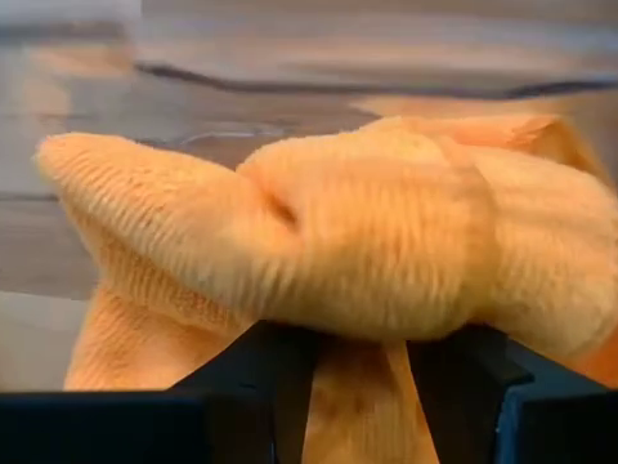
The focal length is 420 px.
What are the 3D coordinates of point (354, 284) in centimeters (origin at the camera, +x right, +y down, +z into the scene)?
(0.8, 0.9, 7.3)

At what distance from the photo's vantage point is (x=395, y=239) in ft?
0.244

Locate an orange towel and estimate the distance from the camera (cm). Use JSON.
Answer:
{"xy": [355, 232], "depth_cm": 7.4}

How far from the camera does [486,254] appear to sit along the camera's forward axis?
0.251 feet

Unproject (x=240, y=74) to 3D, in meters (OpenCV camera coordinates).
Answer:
(-0.024, -0.056, 0.148)

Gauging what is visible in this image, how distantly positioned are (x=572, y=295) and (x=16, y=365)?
20.7 centimetres

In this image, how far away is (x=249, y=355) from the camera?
2.70 inches

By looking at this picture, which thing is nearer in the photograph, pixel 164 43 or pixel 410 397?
pixel 410 397

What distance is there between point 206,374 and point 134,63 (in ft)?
0.409

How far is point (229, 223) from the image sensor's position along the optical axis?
7.8 cm

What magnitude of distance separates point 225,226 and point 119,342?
52mm

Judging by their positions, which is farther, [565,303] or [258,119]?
[258,119]

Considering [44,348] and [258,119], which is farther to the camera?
[44,348]

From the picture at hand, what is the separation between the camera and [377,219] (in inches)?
2.96

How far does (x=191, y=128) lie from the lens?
0.153 meters

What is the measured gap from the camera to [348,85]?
14.9cm

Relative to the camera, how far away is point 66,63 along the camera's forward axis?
5.79 inches

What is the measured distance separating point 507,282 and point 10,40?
0.563 feet
